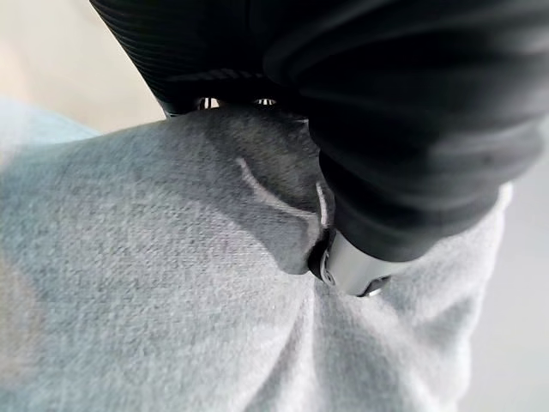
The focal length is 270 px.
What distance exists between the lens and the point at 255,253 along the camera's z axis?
83mm

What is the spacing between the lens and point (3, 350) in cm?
8.8

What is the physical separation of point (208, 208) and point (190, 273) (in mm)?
19

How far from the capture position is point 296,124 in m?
0.088

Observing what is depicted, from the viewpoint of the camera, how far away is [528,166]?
61 mm

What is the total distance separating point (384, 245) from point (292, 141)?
4.3 cm

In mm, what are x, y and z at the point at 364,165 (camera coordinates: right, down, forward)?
(20, -13, 64)

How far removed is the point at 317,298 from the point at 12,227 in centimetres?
10.8

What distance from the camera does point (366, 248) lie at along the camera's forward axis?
0.251ft

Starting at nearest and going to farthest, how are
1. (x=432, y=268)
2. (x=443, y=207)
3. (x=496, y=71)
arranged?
(x=496, y=71), (x=443, y=207), (x=432, y=268)

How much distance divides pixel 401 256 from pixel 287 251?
0.034 metres

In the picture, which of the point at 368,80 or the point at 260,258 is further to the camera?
the point at 260,258

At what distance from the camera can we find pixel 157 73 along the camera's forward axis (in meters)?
0.089

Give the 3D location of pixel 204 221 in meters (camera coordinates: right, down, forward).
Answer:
(-0.022, 0.000, 0.076)

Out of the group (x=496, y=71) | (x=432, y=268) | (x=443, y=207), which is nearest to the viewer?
(x=496, y=71)

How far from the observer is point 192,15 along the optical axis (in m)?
0.065

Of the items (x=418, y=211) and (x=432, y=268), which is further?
(x=432, y=268)

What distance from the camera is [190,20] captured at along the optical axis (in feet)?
0.216

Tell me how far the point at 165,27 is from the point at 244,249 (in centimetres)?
6.3

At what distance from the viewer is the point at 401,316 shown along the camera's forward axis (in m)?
0.108

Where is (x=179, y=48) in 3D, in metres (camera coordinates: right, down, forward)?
(-0.029, -0.050, 0.077)

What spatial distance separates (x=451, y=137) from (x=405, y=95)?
0.012 m

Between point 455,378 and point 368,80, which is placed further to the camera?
point 455,378
